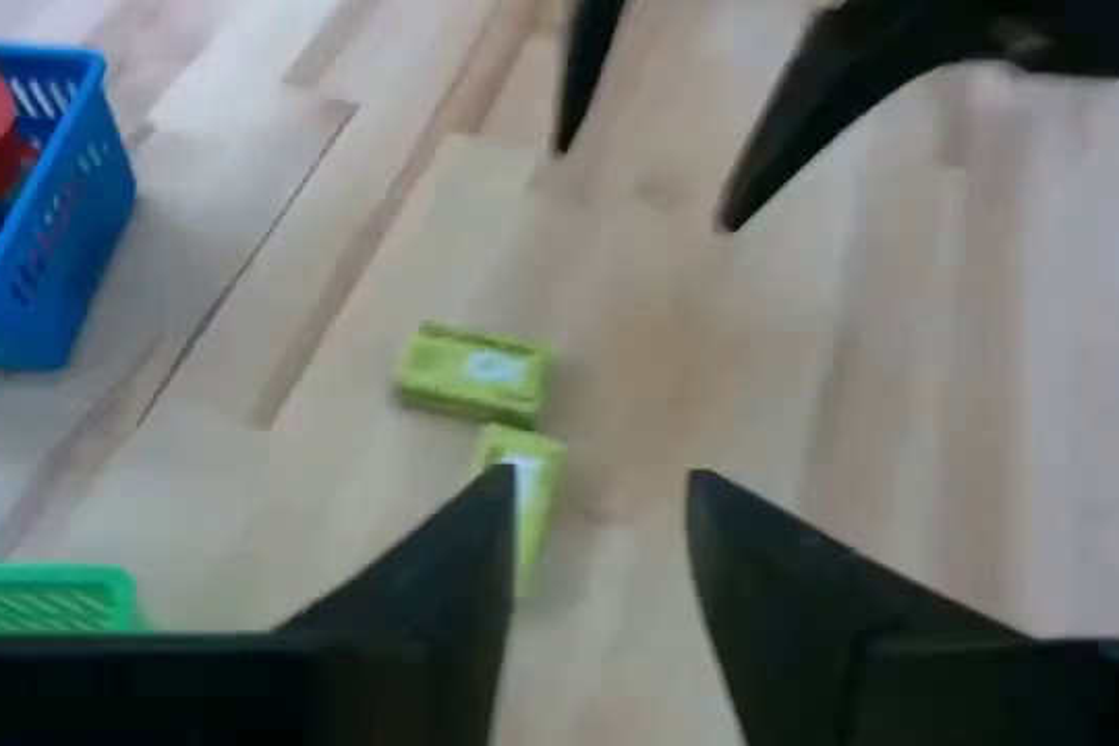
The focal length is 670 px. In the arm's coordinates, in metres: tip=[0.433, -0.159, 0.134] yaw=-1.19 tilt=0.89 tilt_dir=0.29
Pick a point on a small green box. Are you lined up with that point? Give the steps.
Small green box: at (473, 376)
Spot straight below the gripper: (539, 622)
Error right in the picture ~ -0.023 m
Error up in the picture ~ 0.074 m
Picture right, in the arm's axes = (cos(yaw), sin(yaw)) = (cos(-1.19), sin(-1.19)) = (0.372, -0.928)
Picture up, in the arm's axes = (-sin(yaw), cos(yaw)) = (0.928, 0.372)
Move = error right * picture right + error up * picture up = -0.023 * (0.372, -0.928) + 0.074 * (0.928, 0.372) = (0.060, 0.049) m
New position = tip + move = (0.433, -0.159) + (0.060, 0.049) = (0.493, -0.110) m
Length of the move = sqrt(0.060**2 + 0.049**2) = 0.077 m
Lined up (within 0.02 m)? 0.077 >= 0.02, so no
